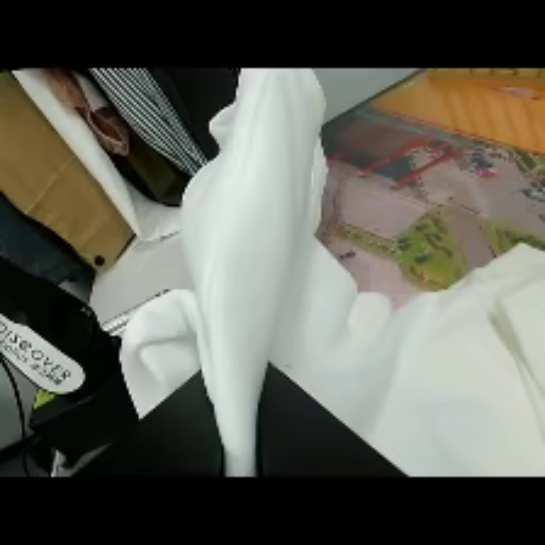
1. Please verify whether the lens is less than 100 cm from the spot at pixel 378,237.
Yes.
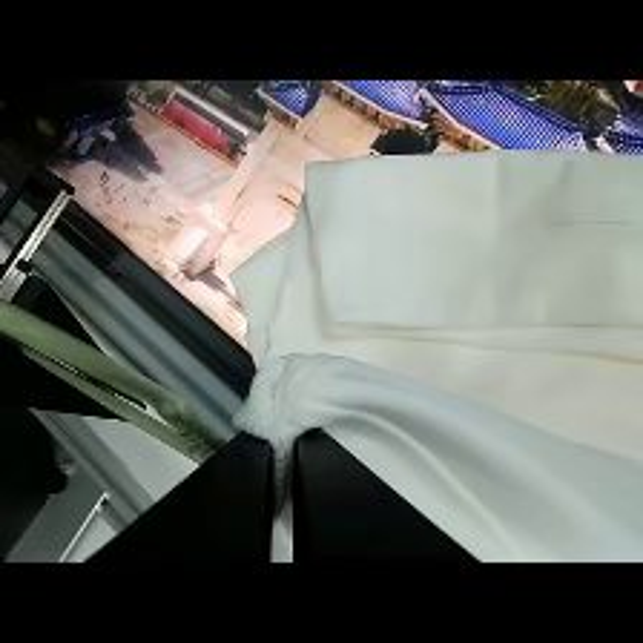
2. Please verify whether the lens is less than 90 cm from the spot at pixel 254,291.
Yes.
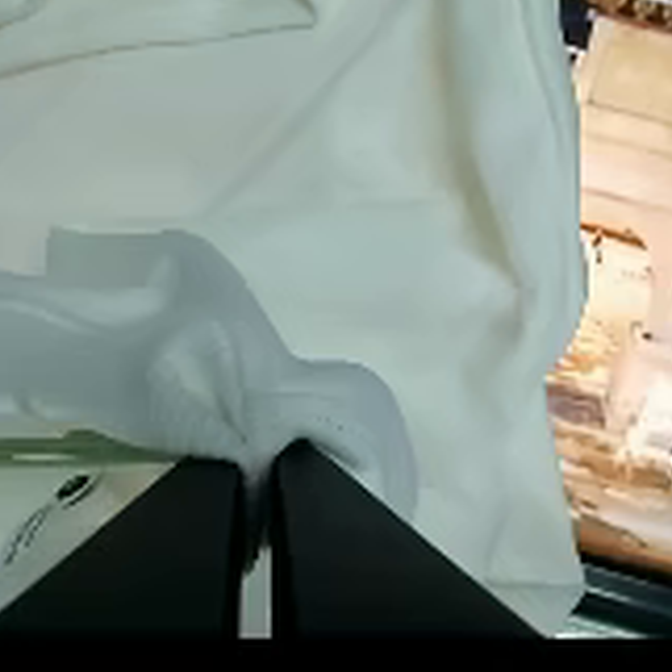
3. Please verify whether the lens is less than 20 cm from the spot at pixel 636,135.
No.
